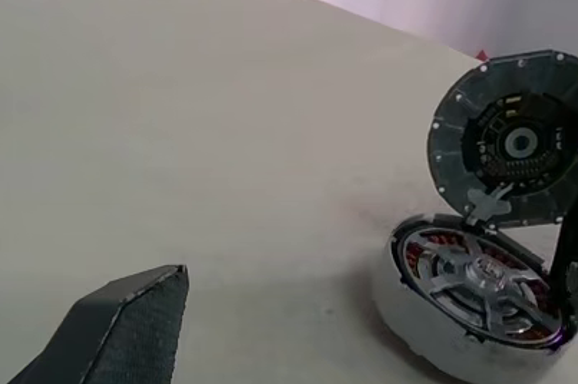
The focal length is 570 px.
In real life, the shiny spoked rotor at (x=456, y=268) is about 0.08 meters long.
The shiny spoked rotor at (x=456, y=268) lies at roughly 0.26 meters from the camera.
